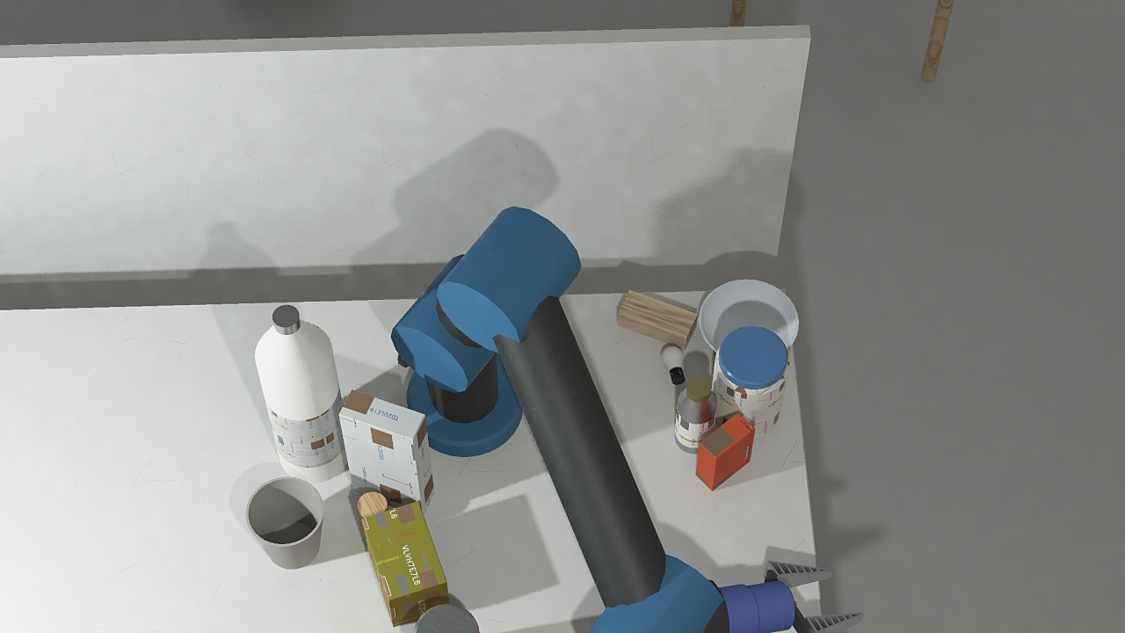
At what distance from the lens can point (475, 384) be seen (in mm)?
2424

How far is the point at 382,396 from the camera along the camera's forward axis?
255.6 centimetres

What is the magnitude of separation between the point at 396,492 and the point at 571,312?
355 mm

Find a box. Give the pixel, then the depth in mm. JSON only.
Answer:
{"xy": [725, 451], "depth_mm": 2419}

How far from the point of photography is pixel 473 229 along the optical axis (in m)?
2.746

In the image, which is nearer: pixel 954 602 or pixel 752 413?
pixel 752 413

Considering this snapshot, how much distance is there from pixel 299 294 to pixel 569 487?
80.8 cm

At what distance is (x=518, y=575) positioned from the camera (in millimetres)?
2423

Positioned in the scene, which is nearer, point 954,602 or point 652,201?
point 652,201

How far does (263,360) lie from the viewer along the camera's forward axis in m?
2.296

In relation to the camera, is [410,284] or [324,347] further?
[410,284]

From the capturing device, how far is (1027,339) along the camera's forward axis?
11.791ft

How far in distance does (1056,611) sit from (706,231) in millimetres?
1011

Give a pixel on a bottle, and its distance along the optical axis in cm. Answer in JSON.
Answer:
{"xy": [695, 414], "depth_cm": 243.5}

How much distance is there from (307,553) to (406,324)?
11.93 inches

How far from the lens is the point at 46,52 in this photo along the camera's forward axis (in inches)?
95.39

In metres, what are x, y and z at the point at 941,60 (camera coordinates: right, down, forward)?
(0.733, -0.495, 3.936)

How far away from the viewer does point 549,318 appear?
2.191m

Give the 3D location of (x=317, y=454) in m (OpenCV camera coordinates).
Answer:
(-0.292, 0.164, 2.431)
